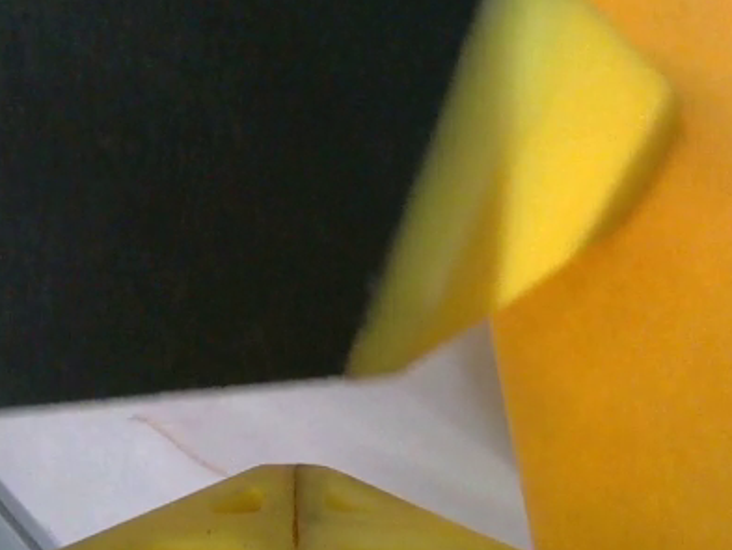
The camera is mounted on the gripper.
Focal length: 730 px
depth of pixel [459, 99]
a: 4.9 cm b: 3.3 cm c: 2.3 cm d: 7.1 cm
a
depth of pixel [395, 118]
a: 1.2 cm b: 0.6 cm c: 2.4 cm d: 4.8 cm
d
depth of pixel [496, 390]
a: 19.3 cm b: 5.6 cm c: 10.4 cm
c
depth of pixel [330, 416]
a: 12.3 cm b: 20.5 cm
a
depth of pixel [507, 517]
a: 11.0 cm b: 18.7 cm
a
